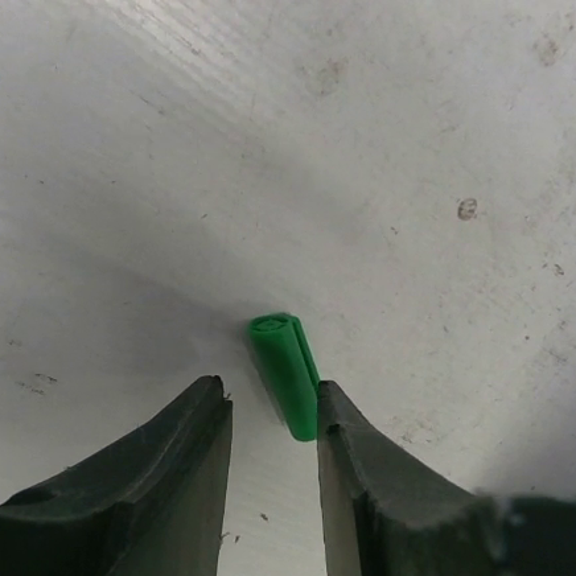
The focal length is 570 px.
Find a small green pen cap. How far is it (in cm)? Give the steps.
Pixel: (278, 340)
Edges: (267, 384), (315, 368)
Apparent size = √((315 - 267)² + (384 - 368)²) = 51 px
Actual size ≈ 1.4 cm
Distance = focal length · actual size / apparent size = 570 · 1.4 / 51 = 15.6 cm
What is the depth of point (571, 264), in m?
0.191
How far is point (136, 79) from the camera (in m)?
0.122
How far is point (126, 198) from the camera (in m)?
0.132
